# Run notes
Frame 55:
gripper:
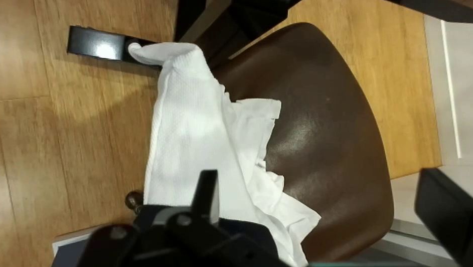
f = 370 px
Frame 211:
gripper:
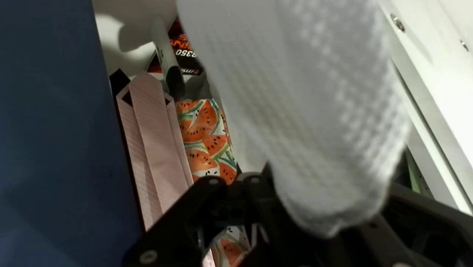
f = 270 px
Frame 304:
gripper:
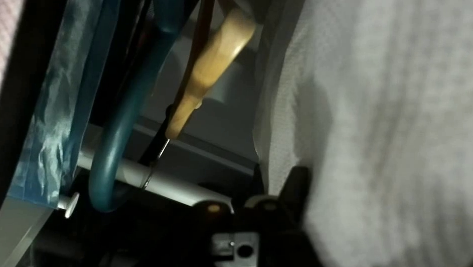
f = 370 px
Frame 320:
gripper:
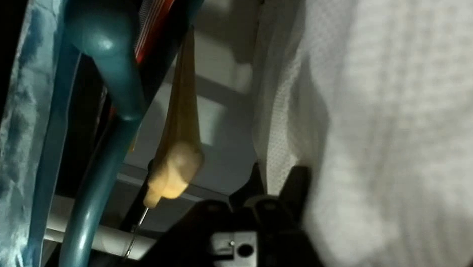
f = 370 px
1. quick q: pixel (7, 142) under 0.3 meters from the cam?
Yes
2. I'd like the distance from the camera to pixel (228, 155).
0.648 meters
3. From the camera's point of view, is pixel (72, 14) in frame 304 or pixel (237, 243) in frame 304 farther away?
Pixel (72, 14) in frame 304
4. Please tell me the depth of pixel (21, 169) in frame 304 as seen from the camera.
0.231 meters
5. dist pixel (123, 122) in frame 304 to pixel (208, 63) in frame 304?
0.116 meters
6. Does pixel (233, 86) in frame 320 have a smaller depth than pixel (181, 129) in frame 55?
No
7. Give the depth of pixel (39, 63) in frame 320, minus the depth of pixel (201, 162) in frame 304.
-0.498 meters
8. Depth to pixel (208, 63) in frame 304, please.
0.171 meters
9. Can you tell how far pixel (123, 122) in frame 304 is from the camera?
0.262 meters
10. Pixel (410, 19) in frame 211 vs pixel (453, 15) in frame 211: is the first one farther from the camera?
No
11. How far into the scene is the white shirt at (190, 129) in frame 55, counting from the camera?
0.331 meters
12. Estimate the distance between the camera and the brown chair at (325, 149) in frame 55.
0.834 meters
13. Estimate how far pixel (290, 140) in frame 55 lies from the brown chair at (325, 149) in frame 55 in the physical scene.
0.091 meters
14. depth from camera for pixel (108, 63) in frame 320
0.159 meters
